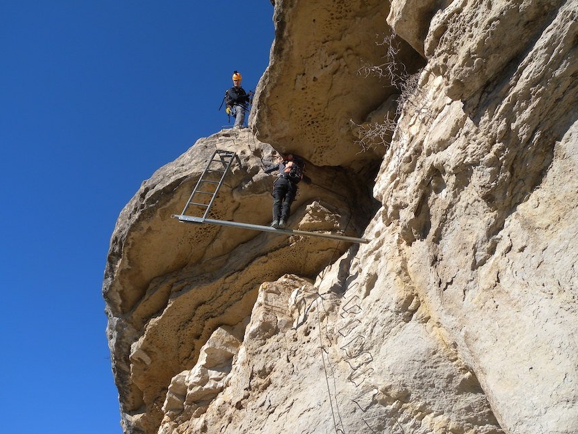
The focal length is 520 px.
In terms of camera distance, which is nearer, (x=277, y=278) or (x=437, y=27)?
(x=437, y=27)

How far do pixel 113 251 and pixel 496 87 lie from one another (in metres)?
5.40

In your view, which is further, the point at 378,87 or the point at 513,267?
the point at 378,87

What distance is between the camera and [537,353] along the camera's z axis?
328cm

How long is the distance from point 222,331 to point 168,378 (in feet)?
4.46

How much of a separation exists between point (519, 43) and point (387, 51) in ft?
8.07

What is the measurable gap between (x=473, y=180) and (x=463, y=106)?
0.58 meters

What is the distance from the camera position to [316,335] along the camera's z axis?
5.51 meters

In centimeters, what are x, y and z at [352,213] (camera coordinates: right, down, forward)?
(83, -4, 675)

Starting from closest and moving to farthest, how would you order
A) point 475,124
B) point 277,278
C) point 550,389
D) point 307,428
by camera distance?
point 550,389, point 475,124, point 307,428, point 277,278

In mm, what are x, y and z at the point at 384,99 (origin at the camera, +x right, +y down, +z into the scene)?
(1152, -1419, 6232)

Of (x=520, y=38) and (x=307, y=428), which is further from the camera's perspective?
(x=307, y=428)

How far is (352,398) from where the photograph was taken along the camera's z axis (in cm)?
475

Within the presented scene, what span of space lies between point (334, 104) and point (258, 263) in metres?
2.28

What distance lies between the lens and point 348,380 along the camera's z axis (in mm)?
4863

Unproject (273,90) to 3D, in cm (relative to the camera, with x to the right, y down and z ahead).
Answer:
(-18, -147, 599)

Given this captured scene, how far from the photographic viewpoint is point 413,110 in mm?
5049

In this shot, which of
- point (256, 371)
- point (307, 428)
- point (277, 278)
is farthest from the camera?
point (277, 278)

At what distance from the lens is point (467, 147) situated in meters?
3.90

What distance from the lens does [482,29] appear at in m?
3.64

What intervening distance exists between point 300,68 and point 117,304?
14.0 feet

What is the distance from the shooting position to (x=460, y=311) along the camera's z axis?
402cm

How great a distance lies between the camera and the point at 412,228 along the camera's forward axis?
4592mm
